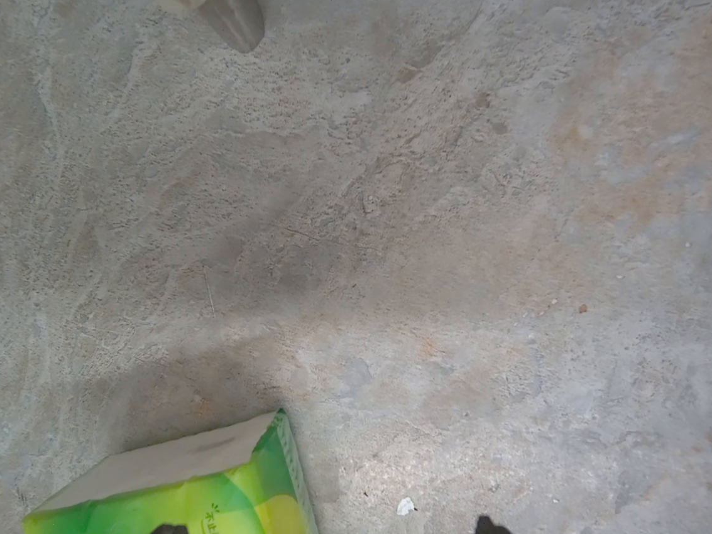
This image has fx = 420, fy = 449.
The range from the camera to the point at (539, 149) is 18 cm.
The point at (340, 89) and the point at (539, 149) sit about 9 cm from each other.
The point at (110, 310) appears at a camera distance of 20 cm.
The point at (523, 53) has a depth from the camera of 18 cm.
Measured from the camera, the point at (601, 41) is 18 cm away.
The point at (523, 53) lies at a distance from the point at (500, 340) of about 11 cm.
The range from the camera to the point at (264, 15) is 19 cm.
